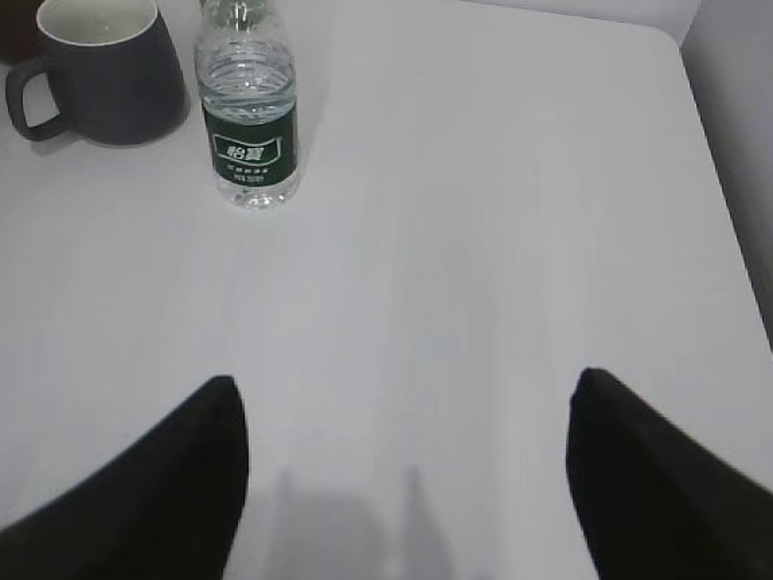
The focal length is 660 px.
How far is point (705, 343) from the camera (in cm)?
39.6
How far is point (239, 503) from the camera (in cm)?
11.6
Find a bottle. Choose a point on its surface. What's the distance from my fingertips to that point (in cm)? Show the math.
Where the fingertips would meet: pixel (413, 427), depth ≈ 12.1 cm
Bottle: pixel (245, 61), depth ≈ 35.4 cm
Forward = object depth − fingertip depth = 35.4 − 12.1 = 23.3 cm
Right of the fingertips ≈ -9.2 cm
Down from the fingertips ≈ -14.7 cm
Straight-line distance = √(forward² + right² + down²) = √(23.3² + (-9.2)² + (-14.7)²) = 29.0 cm
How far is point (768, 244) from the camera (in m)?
0.47
